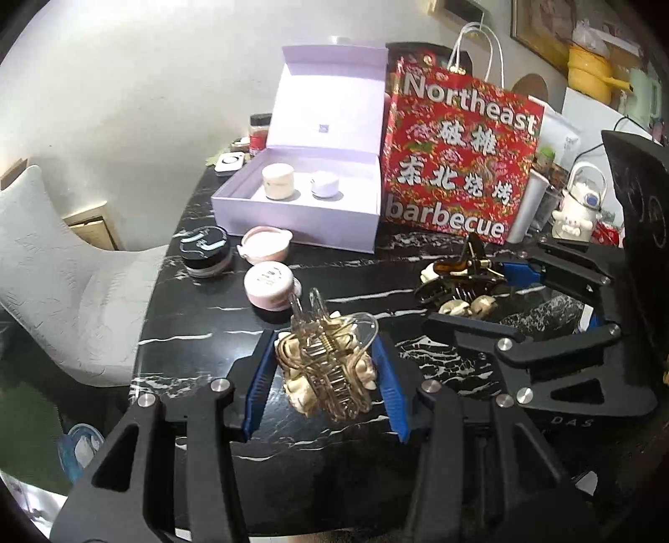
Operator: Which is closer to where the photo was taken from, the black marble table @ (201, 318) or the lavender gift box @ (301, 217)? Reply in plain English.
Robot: The nearer to the camera, of the black marble table @ (201, 318) and the lavender gift box @ (301, 217), is the black marble table.
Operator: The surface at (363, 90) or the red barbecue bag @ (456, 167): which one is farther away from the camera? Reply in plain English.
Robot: Of the surface at (363, 90) and the red barbecue bag @ (456, 167), the one sitting further away is the surface at (363, 90).
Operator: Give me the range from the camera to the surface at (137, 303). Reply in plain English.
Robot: Along the camera's viewing axis, the surface at (137, 303) is 57.1 cm out.
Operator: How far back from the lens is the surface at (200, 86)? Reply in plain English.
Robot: The z-distance from the camera to the surface at (200, 86) is 49.1 cm.
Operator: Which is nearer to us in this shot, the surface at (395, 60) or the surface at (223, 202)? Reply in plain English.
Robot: Looking at the surface at (395, 60) and the surface at (223, 202), the camera sits closer to the surface at (223, 202).
